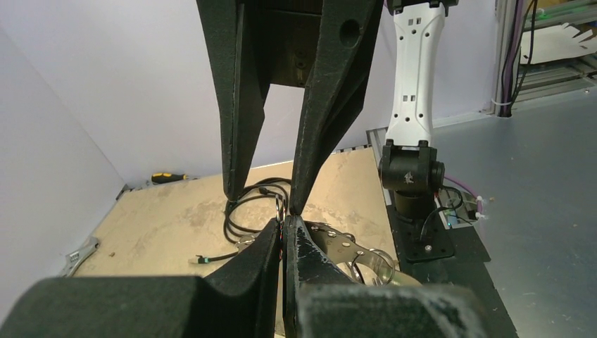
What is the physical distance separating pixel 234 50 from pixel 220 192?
2.119 ft

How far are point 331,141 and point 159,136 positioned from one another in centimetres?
77.8

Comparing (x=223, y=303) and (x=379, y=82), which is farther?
(x=379, y=82)

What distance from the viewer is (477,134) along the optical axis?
64.4 centimetres

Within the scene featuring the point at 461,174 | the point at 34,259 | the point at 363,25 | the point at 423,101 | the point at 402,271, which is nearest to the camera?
the point at 363,25

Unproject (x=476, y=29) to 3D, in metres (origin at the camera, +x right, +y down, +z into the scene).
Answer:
(0.351, -0.286, 0.604)

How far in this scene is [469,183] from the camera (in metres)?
0.54

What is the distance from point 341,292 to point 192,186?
2.681 feet

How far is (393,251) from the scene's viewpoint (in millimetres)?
480

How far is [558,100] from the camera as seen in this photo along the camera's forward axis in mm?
661

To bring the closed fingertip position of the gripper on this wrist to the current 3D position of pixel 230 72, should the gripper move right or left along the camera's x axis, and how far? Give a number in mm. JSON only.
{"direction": "left", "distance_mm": 22}

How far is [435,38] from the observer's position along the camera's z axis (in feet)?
1.33

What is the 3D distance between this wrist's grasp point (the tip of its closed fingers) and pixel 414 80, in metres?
0.34

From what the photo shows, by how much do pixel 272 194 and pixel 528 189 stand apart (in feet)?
1.56

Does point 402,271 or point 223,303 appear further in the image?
point 402,271

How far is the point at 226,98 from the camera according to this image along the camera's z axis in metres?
0.13

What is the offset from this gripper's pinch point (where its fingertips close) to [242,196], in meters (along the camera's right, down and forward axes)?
(-0.131, 0.034, 0.548)

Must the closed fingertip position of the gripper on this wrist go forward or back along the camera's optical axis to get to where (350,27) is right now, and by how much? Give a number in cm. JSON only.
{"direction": "back", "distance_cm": 3.4}

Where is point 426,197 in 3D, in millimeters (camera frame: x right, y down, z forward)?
(183, 39, 449)

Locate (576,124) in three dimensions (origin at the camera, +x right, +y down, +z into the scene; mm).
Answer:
(536, -91, 587)

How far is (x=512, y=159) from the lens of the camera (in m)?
0.56

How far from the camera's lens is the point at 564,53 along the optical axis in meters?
0.77

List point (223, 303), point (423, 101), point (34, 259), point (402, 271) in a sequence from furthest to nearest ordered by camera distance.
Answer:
point (34, 259)
point (402, 271)
point (423, 101)
point (223, 303)

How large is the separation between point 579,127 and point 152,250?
889mm

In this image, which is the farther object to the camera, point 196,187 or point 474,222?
point 196,187

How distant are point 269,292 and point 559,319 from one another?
420 mm

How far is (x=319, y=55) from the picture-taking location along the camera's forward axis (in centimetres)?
11.6
